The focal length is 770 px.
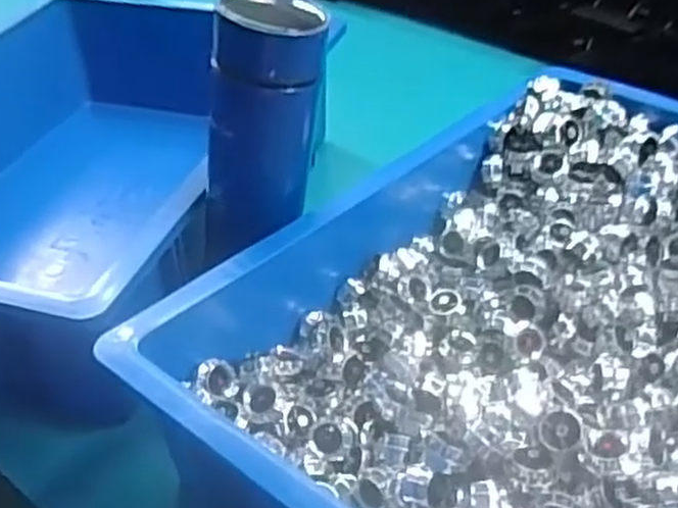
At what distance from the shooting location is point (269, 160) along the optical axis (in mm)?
500

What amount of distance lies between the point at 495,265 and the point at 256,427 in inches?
8.02

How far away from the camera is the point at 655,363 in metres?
0.478

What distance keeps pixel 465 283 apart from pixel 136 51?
57.2 cm

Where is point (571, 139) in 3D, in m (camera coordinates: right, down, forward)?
(0.173, -0.080, 0.597)

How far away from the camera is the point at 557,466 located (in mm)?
369

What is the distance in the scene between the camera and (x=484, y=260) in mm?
541

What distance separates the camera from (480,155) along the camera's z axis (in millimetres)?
616

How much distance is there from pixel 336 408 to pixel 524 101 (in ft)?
0.994

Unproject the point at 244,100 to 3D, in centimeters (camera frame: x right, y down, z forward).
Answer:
(-5.5, -8.6, 48.0)

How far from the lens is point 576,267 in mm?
514

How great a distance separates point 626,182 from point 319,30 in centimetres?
24.6

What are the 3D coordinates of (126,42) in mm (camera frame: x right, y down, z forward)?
(-240, -229, 931)

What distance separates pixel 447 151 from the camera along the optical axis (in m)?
0.621

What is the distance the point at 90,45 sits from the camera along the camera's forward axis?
90.6 cm

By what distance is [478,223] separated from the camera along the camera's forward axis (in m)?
0.574

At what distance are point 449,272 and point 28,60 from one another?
0.544 meters
